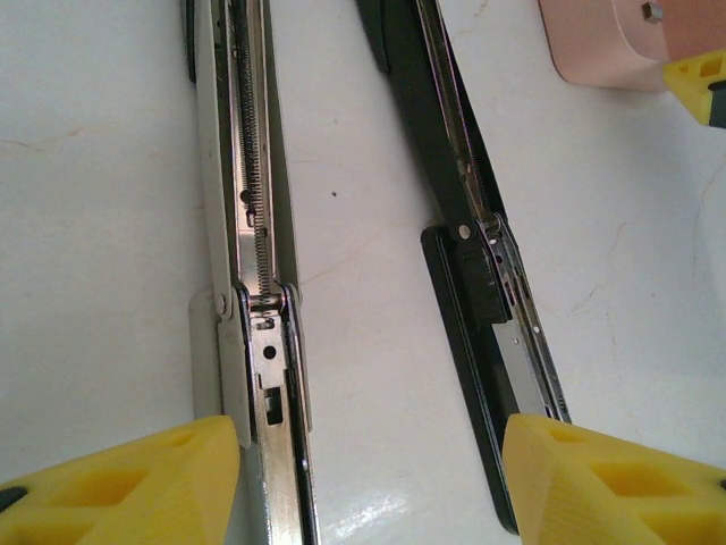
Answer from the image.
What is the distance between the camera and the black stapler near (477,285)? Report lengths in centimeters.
Approximately 19.1 centimeters.

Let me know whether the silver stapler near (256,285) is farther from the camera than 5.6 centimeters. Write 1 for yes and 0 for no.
1

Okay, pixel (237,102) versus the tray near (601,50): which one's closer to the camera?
Pixel (237,102) is closer to the camera.

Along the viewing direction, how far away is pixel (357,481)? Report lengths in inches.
6.7 inches, roughly.

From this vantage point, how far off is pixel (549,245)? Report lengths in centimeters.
That's 25.2 centimeters.

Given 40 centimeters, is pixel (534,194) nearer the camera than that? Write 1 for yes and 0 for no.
1

